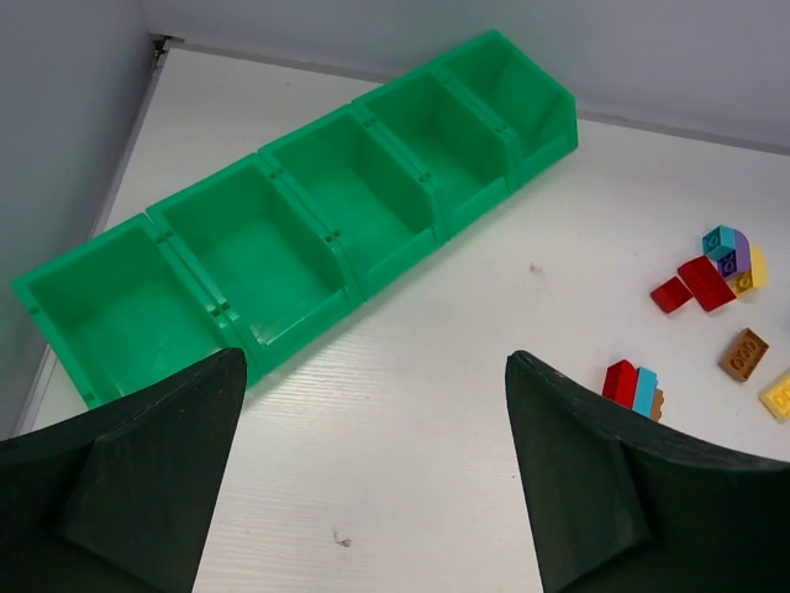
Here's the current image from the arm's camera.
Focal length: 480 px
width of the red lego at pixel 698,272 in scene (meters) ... 0.04
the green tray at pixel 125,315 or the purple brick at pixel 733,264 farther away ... purple brick
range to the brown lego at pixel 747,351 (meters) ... 0.55
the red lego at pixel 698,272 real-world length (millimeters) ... 62
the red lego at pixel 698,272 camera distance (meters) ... 0.57
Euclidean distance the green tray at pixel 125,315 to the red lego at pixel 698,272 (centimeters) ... 64
